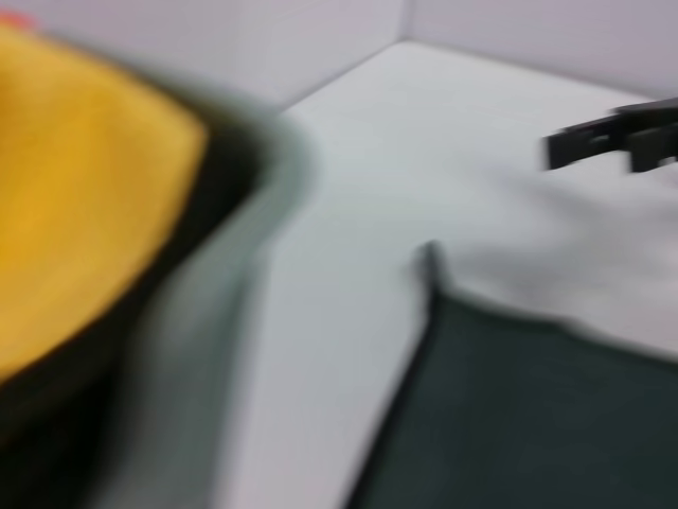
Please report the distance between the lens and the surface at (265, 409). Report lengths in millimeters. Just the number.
324
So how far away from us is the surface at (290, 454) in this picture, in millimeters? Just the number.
305
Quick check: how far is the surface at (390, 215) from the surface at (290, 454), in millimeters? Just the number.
225
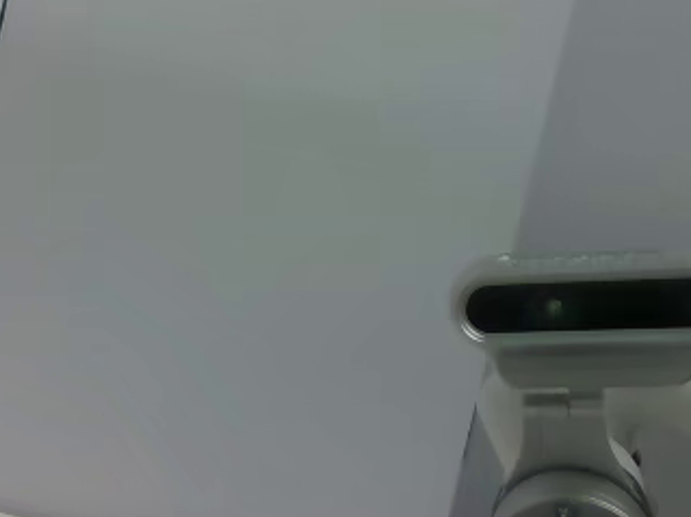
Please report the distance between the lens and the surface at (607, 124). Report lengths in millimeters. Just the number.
867
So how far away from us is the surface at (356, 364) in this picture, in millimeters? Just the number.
887
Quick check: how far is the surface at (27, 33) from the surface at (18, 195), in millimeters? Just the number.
117
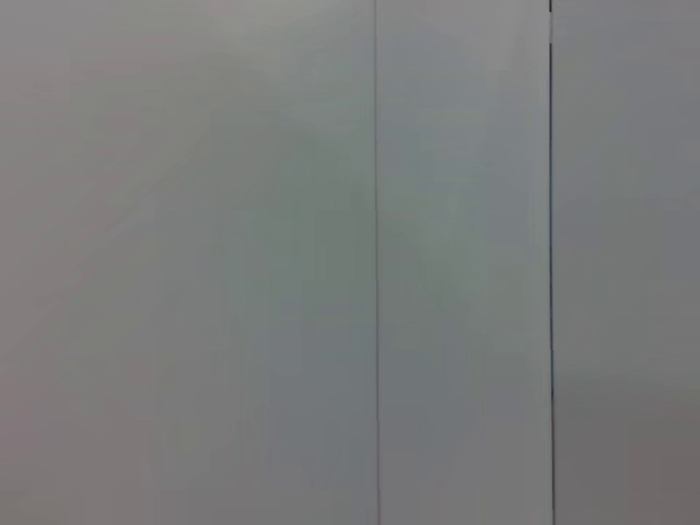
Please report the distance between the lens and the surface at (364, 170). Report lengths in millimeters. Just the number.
606
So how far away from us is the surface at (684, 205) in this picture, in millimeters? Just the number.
822
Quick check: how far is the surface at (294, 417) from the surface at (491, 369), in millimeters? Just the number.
341
